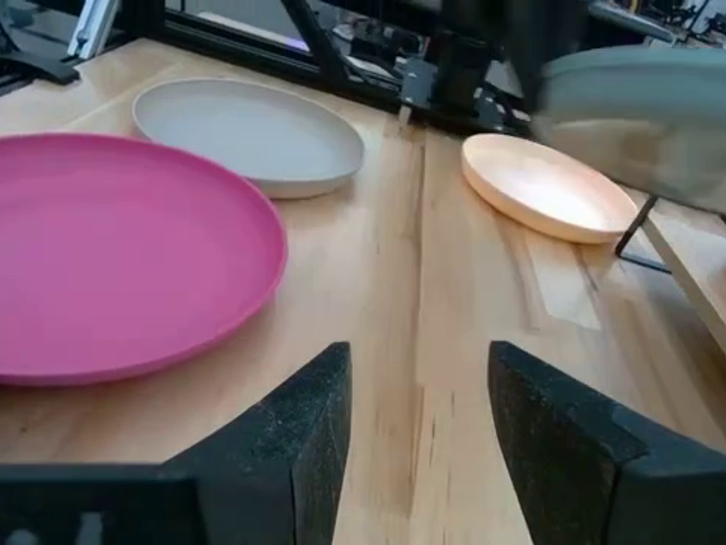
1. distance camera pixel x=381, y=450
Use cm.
About 21.9 cm
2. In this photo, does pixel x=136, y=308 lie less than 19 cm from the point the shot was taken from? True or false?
False
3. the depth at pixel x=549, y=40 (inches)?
About 8.8 in
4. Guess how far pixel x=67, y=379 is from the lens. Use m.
About 0.187 m
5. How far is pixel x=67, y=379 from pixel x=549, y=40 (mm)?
About 250 mm
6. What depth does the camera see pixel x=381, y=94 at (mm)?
About 550 mm
